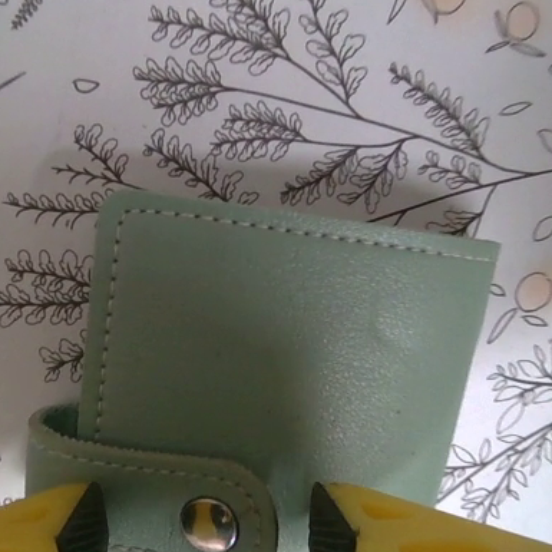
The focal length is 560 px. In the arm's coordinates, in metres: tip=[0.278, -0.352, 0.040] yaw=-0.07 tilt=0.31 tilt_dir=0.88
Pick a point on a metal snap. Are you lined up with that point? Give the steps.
Metal snap: at (210, 522)
Where the gripper would land: (207, 509)
Gap right in the picture ≈ 0.000 m
Gap up in the picture ≈ -0.002 m
Picture right, in the arm's axes = (cos(yaw), sin(yaw)) = (cos(-0.07), sin(-0.07)) = (0.998, -0.070)
Picture up, in the arm's axes = (-sin(yaw), cos(yaw)) = (0.070, 0.998)
Move = gap right · picture right + gap up · picture up = 0.000 · (0.998, -0.070) + (-0.002) · (0.070, 0.998) = (0.000, -0.002) m
New position = tip + move = (0.278, -0.352) + (0.000, -0.002) = (0.278, -0.354) m
Distance to move = √(0.000² + (-0.002)²) = 0.002 m
Lined up (within 0.02 m)? 0.002 < 0.02, so yes
